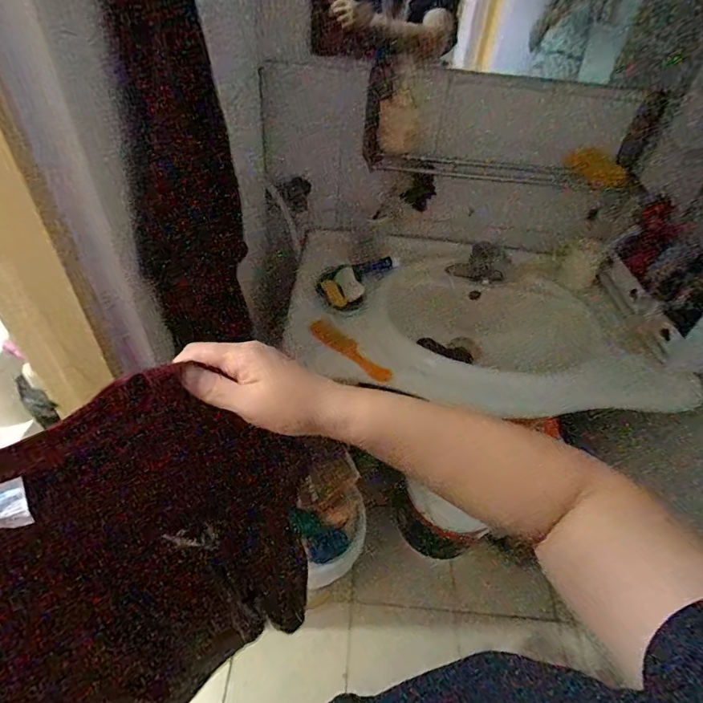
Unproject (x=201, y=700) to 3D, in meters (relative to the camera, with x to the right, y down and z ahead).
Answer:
(-0.372, 0.866, 1.141)

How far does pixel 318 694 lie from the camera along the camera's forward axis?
3.857 feet

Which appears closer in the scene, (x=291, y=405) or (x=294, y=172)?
(x=291, y=405)

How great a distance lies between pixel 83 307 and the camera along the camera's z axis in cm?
42.4

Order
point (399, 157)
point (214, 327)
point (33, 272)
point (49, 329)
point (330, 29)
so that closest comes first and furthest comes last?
1. point (33, 272)
2. point (49, 329)
3. point (214, 327)
4. point (330, 29)
5. point (399, 157)

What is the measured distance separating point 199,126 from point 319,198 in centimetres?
61.5

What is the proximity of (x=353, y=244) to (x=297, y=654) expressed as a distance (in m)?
1.073

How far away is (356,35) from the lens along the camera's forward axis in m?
0.828

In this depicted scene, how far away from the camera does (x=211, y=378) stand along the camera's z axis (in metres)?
0.315

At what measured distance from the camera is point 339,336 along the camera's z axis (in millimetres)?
877

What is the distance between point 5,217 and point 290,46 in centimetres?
71.6

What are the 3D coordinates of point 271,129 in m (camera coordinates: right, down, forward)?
(-0.168, -0.467, 0.967)

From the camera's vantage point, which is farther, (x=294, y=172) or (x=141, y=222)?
(x=294, y=172)

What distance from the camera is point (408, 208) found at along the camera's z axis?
0.980m

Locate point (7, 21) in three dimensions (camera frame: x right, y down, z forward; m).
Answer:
(-0.214, -0.206, 0.286)

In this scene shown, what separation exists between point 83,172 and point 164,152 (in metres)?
0.091

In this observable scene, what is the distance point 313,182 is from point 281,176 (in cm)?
7.2

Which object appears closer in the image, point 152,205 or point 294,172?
point 152,205

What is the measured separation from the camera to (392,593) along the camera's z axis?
1.306 meters

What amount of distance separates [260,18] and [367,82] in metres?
0.225

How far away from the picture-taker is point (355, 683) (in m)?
1.208

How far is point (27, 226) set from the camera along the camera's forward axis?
1.170ft

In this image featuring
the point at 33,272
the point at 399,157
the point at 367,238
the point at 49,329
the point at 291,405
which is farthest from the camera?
the point at 367,238
